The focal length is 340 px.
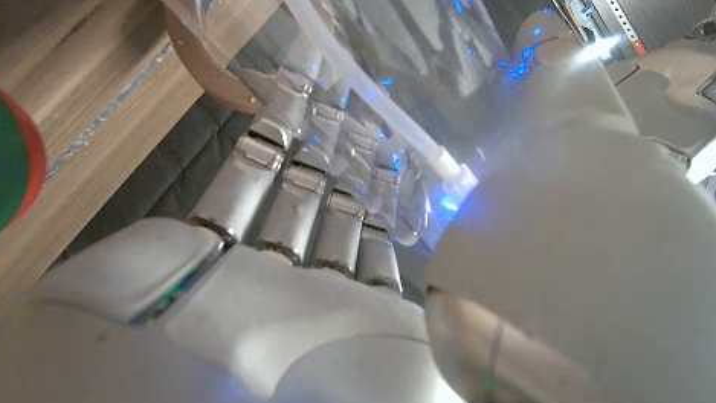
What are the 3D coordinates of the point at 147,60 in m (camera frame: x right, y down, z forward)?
(-0.173, -0.108, 0.277)

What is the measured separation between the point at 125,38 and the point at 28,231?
21.6 cm

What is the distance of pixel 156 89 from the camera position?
1.143ft

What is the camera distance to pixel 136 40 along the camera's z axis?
0.240 metres

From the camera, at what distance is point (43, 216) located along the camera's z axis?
321 mm

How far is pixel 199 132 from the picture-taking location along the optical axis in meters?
0.550

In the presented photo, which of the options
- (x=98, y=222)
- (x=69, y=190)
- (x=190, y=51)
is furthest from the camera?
(x=98, y=222)

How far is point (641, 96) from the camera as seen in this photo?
219 mm

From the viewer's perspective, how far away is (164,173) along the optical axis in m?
0.529

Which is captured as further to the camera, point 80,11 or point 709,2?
point 709,2

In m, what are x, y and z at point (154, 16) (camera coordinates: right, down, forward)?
(-0.144, -0.122, 0.237)

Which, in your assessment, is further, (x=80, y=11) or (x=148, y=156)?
(x=148, y=156)

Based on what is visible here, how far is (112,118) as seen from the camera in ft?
0.981

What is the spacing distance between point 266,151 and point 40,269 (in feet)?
1.690

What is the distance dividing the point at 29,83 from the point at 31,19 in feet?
0.143

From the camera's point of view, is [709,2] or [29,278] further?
[709,2]

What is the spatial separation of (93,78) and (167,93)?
0.173 meters

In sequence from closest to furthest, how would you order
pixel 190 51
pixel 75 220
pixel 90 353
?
pixel 90 353, pixel 190 51, pixel 75 220

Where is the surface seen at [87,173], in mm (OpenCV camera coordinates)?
(-275, -27, 346)

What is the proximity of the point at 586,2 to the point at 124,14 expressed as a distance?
246.1 cm

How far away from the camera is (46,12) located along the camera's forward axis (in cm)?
15.1

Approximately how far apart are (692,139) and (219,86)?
296 mm

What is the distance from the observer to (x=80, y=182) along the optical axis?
0.343 meters
